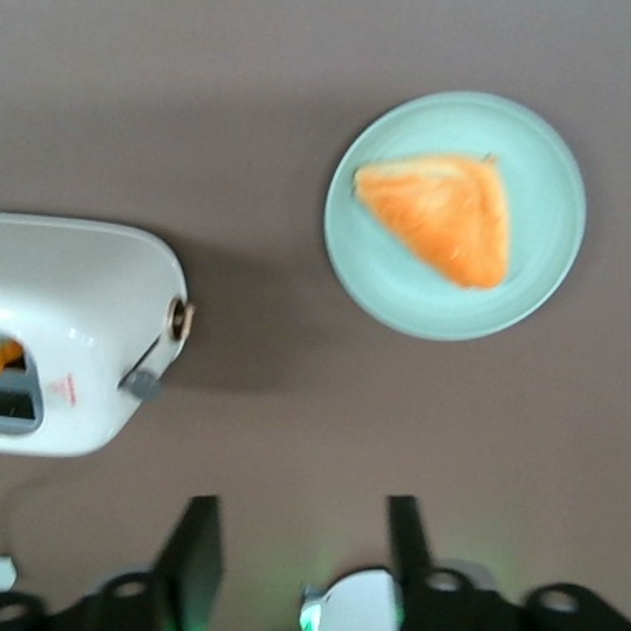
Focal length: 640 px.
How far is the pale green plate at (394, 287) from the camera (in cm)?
50.0
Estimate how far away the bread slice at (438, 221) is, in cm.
49.9
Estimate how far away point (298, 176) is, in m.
0.521
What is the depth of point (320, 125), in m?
0.502
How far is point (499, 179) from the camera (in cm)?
49.1
